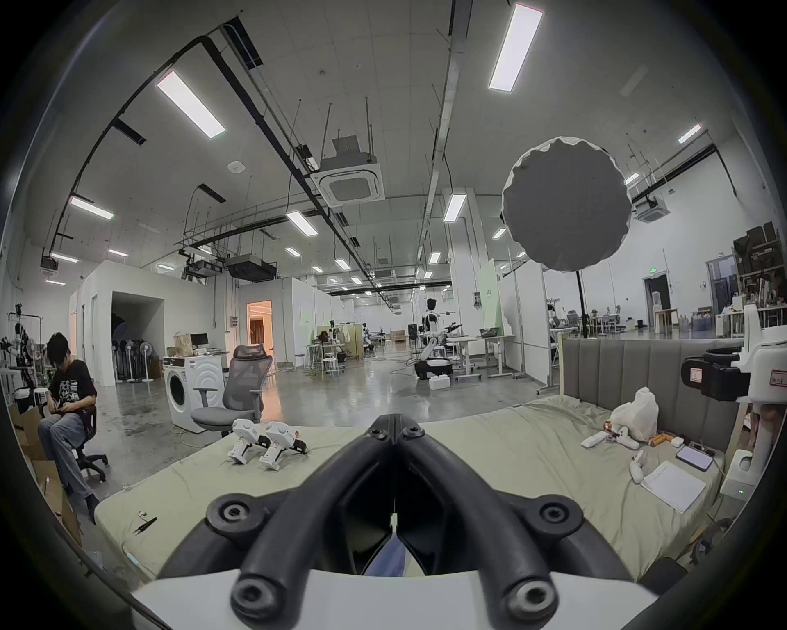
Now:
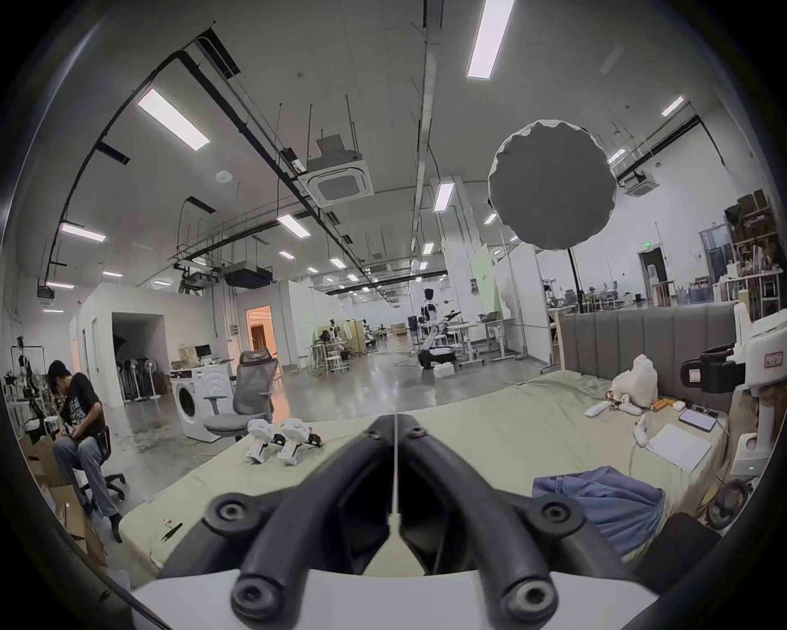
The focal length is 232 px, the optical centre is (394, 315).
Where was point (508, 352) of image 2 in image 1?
[506, 369]
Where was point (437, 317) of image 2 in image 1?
[437, 328]
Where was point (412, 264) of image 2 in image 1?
[417, 272]
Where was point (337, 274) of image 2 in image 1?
[342, 275]
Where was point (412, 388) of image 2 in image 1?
[406, 397]
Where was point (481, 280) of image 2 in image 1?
[485, 295]
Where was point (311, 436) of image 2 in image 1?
[297, 442]
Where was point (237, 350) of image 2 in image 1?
[234, 343]
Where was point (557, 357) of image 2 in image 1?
[555, 379]
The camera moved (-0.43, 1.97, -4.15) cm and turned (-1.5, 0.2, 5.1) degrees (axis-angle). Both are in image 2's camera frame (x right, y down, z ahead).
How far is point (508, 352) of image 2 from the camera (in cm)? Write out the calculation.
In image 1: (506, 369)
Lens distortion: too large to triangulate
Depth by eye ≈ 409.3 cm
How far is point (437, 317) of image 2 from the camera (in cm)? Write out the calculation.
In image 1: (437, 328)
Lens distortion: small
With the camera's turn undone = (437, 328) rotated by (1.5, -0.2, -5.1) degrees = (437, 318)
Parallax in y = 318 − 317 = 1 px, too small to triangulate
Depth by eye ≈ 441.4 cm
